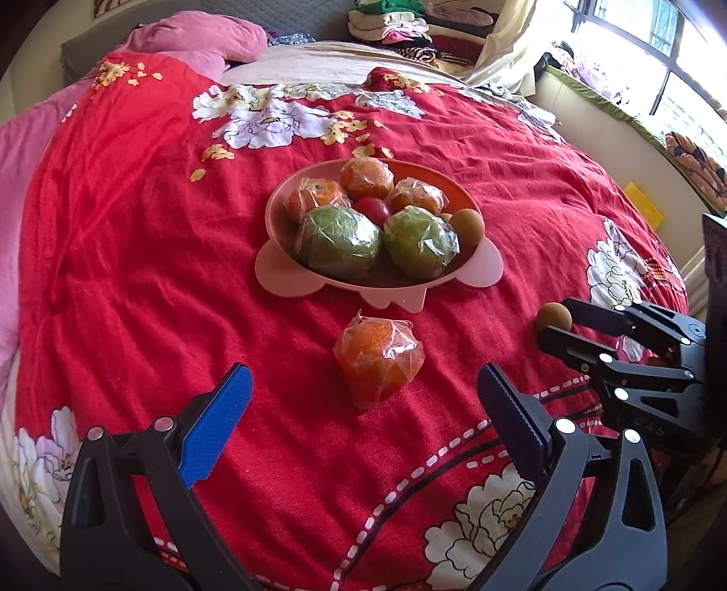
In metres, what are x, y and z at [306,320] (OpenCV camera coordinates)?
(-0.031, 0.016, 0.150)

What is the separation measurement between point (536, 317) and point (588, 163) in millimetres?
463

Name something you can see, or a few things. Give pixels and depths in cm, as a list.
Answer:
- pink bowl (291, 273): 15.7 cm

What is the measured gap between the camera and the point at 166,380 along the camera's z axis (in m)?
0.112

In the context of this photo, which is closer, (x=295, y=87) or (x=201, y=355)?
(x=201, y=355)

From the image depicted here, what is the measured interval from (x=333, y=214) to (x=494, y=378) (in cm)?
12.1

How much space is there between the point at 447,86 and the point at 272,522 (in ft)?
2.441

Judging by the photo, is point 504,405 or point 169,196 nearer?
point 504,405

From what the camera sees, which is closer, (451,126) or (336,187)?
(336,187)

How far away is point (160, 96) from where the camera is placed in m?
0.226

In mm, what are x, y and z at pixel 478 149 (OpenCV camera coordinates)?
(143, -173, 292)

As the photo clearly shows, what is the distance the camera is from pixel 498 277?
16.7 centimetres

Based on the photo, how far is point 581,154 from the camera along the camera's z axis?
395 mm

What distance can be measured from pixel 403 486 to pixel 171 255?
198 mm

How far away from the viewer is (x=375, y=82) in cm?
41.9

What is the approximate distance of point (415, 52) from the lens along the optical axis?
111.3cm

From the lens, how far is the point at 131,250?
0.163 metres

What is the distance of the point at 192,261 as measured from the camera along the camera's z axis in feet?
0.519
